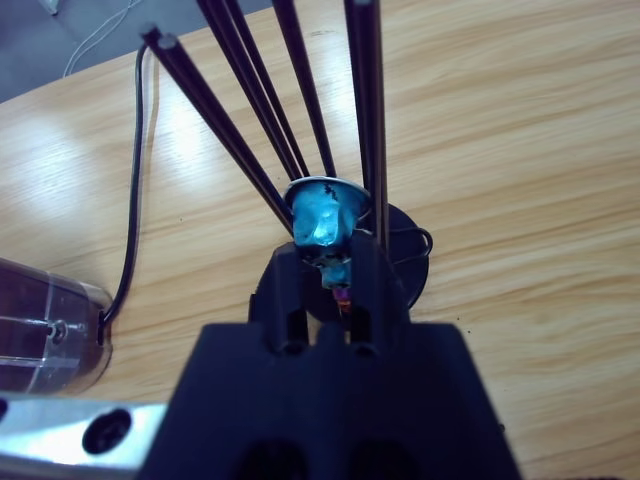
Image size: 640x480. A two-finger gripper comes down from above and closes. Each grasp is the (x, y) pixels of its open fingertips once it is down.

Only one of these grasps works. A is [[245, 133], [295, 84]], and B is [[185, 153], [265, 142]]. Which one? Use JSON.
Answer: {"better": "B", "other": "finger_hits_object"}

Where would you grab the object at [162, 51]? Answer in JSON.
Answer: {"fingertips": [[197, 180], [273, 111]]}

